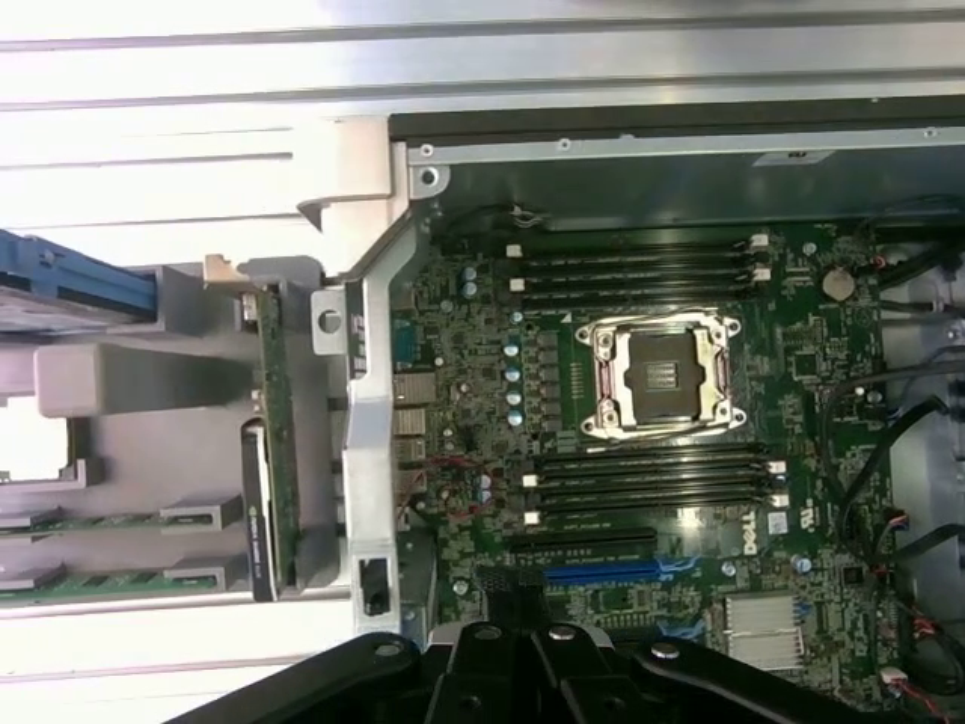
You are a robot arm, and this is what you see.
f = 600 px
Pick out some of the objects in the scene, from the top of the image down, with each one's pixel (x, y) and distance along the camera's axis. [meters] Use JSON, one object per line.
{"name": "black cable", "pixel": [869, 223], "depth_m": 0.363}
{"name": "black cable", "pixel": [450, 225], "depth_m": 0.313}
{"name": "black cable", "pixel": [900, 273], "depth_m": 0.379}
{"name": "black cable", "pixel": [917, 308], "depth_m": 0.383}
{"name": "silver CPU socket", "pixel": [658, 376], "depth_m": 0.361}
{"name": "black cable", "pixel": [834, 394], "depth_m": 0.354}
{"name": "black cable", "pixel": [932, 404], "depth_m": 0.356}
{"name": "green computer motherboard", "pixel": [631, 420], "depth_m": 0.354}
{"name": "black solid state drive", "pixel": [257, 516], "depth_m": 0.296}
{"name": "black cable", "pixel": [941, 534], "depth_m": 0.344}

